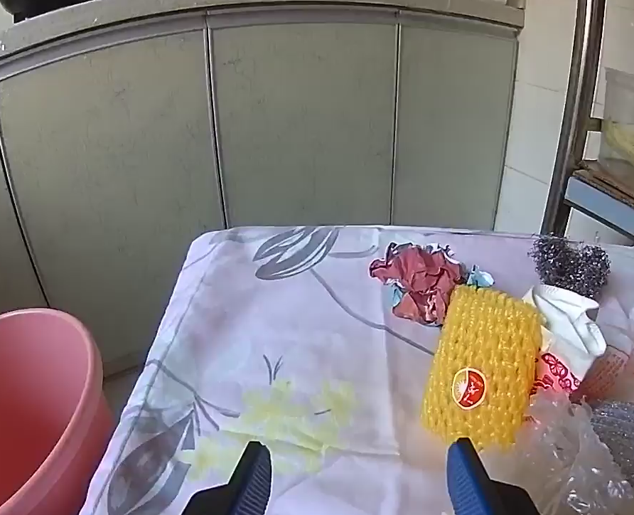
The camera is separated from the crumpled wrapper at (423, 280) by 28.3 cm.
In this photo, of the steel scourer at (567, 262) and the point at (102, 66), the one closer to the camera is the steel scourer at (567, 262).
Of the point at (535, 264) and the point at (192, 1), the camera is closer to the point at (535, 264).
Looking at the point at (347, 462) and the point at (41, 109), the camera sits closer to the point at (347, 462).
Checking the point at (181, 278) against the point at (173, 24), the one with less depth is the point at (181, 278).
